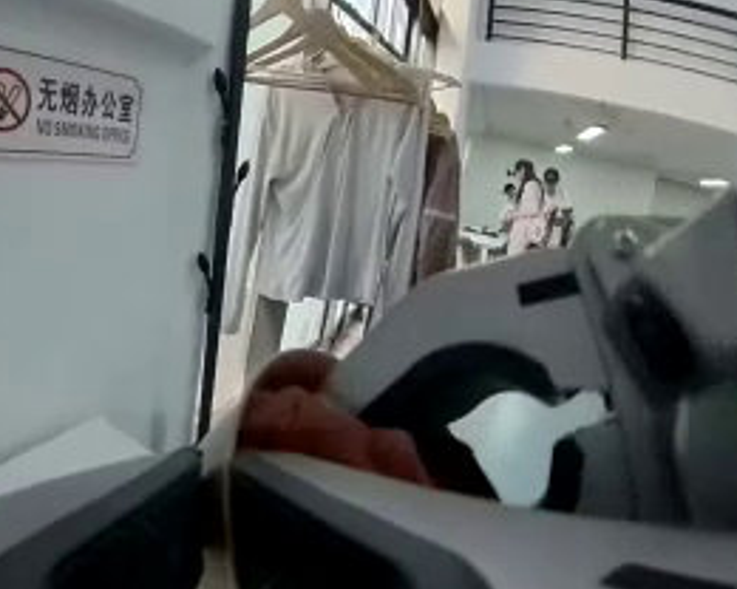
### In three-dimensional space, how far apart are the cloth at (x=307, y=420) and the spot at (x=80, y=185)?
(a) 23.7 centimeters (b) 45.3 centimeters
(b)

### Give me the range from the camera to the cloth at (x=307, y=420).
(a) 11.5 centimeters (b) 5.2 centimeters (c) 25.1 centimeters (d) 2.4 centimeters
(a)

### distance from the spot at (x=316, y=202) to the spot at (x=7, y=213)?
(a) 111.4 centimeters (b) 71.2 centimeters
(b)

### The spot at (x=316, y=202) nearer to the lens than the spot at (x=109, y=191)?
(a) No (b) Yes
(a)

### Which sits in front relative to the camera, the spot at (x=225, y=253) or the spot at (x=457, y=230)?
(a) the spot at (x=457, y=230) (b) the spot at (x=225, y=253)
(b)

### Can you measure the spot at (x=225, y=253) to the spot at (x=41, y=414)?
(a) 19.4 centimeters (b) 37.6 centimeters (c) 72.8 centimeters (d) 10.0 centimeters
(b)

